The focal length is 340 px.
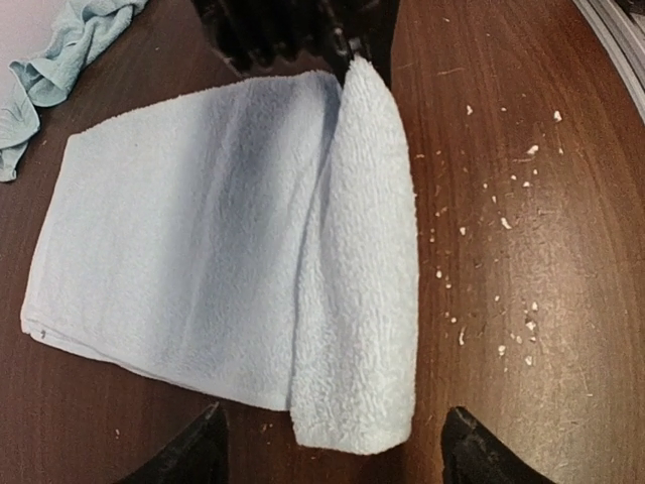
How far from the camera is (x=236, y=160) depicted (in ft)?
0.58

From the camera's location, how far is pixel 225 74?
22.0 centimetres

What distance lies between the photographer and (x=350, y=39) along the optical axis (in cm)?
12.1

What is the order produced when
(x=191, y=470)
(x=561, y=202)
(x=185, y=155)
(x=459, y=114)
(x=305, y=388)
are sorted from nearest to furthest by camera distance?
(x=191, y=470) < (x=305, y=388) < (x=561, y=202) < (x=459, y=114) < (x=185, y=155)

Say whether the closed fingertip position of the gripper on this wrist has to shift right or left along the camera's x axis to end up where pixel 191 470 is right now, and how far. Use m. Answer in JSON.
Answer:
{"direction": "left", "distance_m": 0.036}

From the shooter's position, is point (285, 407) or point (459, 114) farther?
point (459, 114)

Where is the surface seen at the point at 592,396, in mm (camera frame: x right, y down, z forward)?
(114, 63, 109)

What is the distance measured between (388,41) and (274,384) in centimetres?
15.2

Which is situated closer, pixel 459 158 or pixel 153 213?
pixel 459 158

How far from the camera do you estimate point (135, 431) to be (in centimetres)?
15.0

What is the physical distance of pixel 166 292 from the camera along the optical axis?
164mm

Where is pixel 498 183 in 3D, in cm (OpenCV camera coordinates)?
(8.1, -3.3, 14.9)

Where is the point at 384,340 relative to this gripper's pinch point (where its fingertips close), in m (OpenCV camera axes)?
(0.015, -0.025, 0.010)

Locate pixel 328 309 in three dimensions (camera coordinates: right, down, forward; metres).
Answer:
(-0.001, 0.020, 0.116)

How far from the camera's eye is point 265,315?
0.478 feet

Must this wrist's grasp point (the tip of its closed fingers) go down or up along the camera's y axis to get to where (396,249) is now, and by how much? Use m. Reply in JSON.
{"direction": "up", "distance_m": 0.054}

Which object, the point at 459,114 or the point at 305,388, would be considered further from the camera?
the point at 459,114

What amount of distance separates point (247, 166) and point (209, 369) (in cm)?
10.5

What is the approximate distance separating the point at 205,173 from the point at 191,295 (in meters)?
0.07

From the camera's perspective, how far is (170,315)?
159 millimetres

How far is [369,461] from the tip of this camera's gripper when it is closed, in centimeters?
4.9

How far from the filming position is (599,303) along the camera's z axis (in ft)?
0.40

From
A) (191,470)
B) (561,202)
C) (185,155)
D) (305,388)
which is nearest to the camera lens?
(191,470)

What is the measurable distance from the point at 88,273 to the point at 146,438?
11.0 centimetres

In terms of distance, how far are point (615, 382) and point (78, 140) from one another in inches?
15.64

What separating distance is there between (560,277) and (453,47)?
15.5 cm

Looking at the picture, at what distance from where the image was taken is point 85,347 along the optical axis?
170mm
